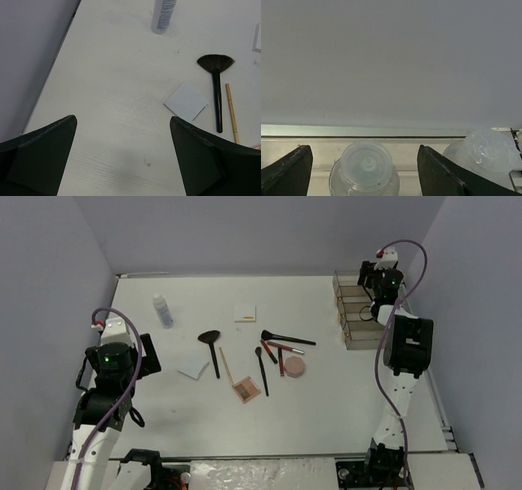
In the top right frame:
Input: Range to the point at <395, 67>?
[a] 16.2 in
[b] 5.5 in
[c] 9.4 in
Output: [c] 9.4 in
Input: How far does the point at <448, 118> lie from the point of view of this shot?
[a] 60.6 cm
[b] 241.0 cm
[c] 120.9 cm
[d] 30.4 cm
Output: [d] 30.4 cm
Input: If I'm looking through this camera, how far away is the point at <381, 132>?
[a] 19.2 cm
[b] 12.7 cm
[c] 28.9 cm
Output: [c] 28.9 cm
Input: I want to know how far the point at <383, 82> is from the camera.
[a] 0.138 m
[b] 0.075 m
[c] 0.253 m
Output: [c] 0.253 m
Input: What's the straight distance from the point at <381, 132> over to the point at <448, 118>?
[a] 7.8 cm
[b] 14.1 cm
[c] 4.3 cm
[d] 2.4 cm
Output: [a] 7.8 cm
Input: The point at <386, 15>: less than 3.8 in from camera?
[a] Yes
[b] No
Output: [b] No
